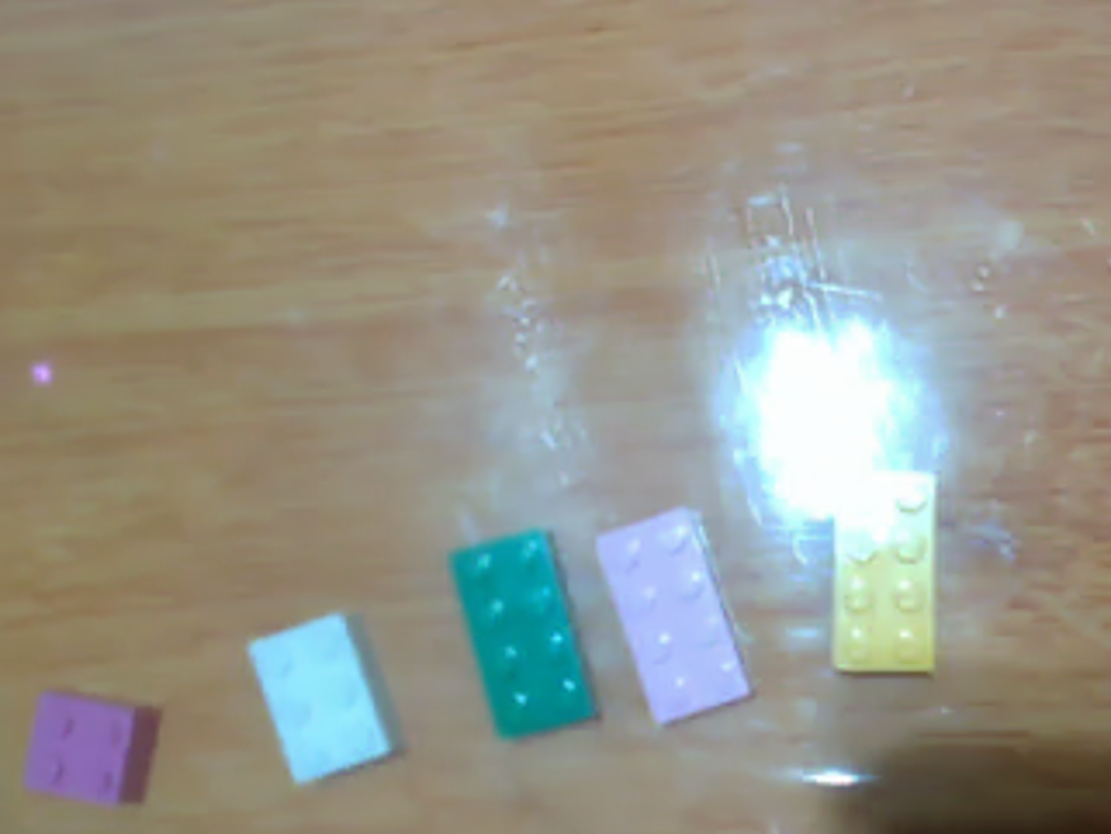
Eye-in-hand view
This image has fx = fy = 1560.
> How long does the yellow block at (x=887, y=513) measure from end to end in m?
0.032
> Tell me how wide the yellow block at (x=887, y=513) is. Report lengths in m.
0.016
